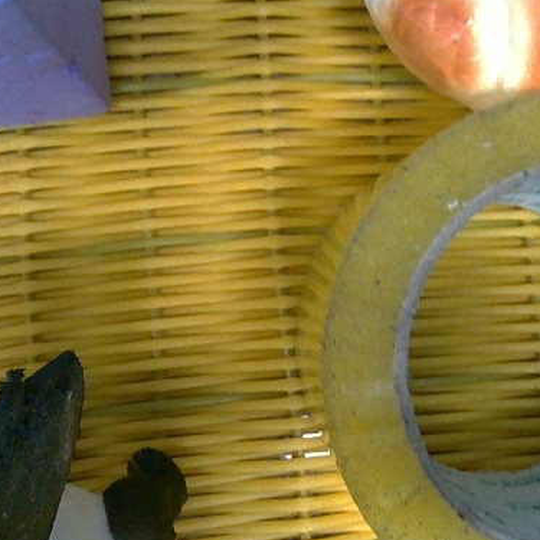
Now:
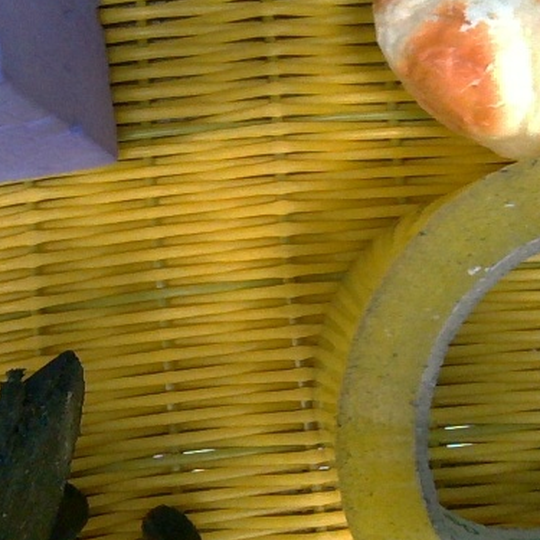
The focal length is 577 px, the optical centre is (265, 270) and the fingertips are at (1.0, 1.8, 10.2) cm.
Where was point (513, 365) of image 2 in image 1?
[485, 318]
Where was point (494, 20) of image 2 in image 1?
out of view
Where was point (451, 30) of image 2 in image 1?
out of view
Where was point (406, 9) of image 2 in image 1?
out of view
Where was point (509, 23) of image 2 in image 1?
out of view
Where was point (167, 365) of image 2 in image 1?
[154, 312]
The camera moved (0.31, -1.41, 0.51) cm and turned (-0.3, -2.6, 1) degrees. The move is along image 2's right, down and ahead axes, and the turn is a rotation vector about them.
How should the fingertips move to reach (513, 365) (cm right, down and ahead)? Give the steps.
Same point in image 1: (485, 318)
Lens distortion: small
Corrected for the turn = (485, 318) rotated by (0.3, 2.6, -1) degrees = (516, 312)
Shift in y = 312 − 365 = -53 px
Pixels from centre = 312 − 270 = 42 px
Depth = (focal length × move down − pixels from centre × move ahead) ÷ shift = (577 × (-1.41) − 42 × 0.51) ÷ (-53) = (-813.57 − 21.42) ÷ (-53) = -834.99 ÷ (-53) = 15.8 cm
Right of the camera = (x − centre x) × depth ÷ focal length = (513 − 265) × 15.8 ÷ 577 = 6.8 cm
Down from the camera = (y − centre y) × depth ÷ focal length = (365 − 270) × 15.8 ÷ 577 = 2.6 cm
Offset = (right, down, depth) − fingertips = (6.8, 2.6, 15.8) − (1.0, 1.8, 10.2) = (5.8, 0.8, 5.6) cm
Between the fingers? no
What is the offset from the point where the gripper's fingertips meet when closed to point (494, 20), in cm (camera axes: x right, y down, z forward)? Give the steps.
Same point in image 1: out of view, so can't triangulate
Depth ≈ 12.0 cm
Right of the camera = (x − centre x) × depth ÷ focal length = (494 − 265) × 12.0 ÷ 577 = 4.8 cm
Down from the camera = (y − centre y) × depth ÷ focal length = (20 − 270) × 12.0 ÷ 577 = -5.2 cm
Offset = (right, down, depth) − fingertips = (4.8, -5.2, 12.0) − (1.0, 1.8, 10.2) = (3.8, -7.0, 1.8) cm
Between the fingers? no
